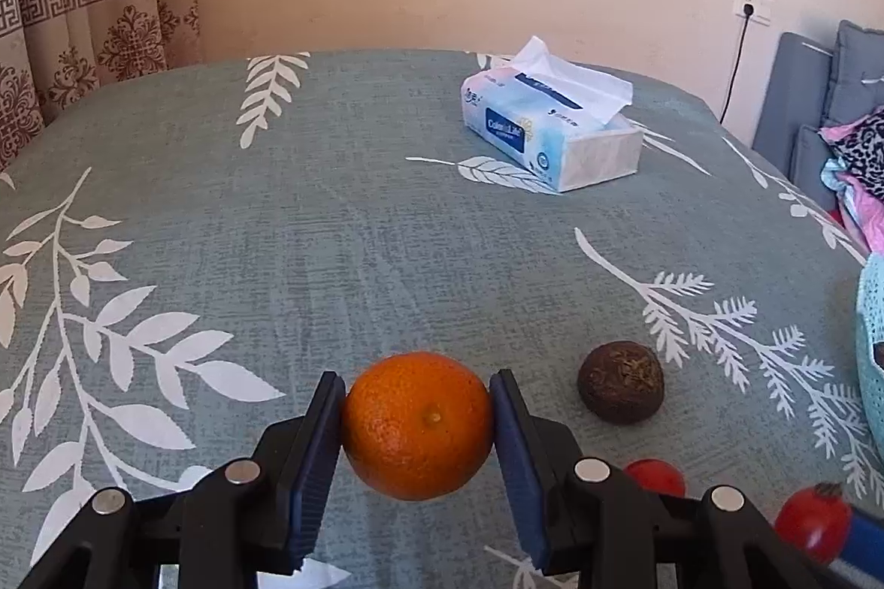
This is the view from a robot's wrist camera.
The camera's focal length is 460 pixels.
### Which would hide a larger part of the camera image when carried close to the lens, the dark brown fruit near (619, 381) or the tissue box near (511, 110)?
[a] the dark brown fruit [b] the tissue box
b

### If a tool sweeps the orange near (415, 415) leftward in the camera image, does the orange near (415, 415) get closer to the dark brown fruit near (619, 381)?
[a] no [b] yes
a

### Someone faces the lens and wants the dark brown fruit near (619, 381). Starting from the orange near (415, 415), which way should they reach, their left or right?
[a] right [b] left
b

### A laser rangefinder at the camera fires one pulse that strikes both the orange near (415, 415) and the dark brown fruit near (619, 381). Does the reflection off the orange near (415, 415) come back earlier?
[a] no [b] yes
b

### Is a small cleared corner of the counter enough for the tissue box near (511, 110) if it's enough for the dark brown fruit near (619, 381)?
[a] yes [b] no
b

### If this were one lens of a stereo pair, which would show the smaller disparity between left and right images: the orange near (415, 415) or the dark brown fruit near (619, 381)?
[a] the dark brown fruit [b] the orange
a

